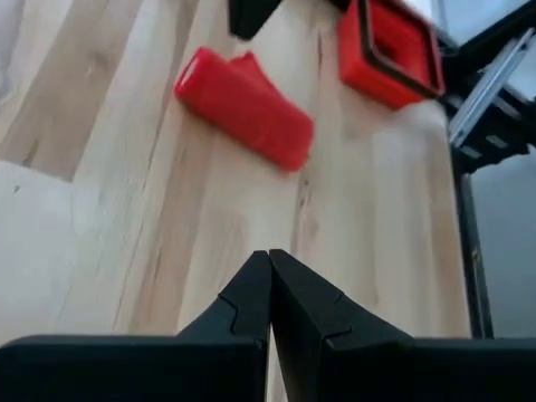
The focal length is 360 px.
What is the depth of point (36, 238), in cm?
20.6
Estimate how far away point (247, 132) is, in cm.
28.8
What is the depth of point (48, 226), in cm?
21.1
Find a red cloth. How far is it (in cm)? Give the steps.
Location: (225, 88)
Edges: (190, 61), (312, 140)
Apparent span = √((312 - 190)² + (140 - 61)²) = 145 px
Actual span ≈ 11.5 cm
Depth = focal length × actual span / apparent span = 360 × 11.5 / 145 = 28.6 cm
